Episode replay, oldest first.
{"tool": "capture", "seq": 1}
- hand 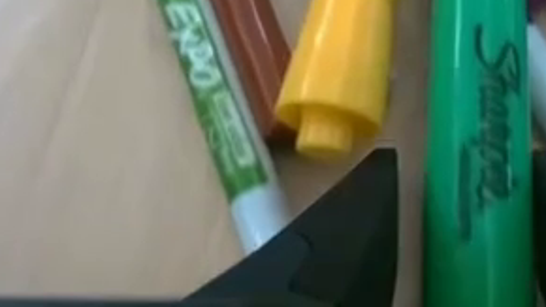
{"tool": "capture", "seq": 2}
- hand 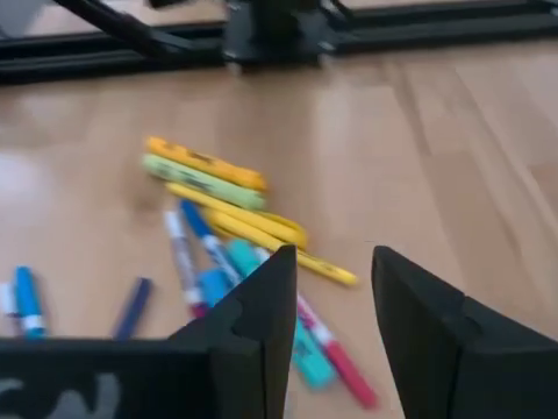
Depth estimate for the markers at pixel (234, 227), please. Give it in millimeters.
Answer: 317
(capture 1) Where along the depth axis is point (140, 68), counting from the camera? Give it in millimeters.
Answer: 136
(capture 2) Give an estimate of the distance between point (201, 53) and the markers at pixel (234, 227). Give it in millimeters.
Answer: 261
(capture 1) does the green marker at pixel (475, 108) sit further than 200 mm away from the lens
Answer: No
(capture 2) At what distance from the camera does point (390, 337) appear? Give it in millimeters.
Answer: 89
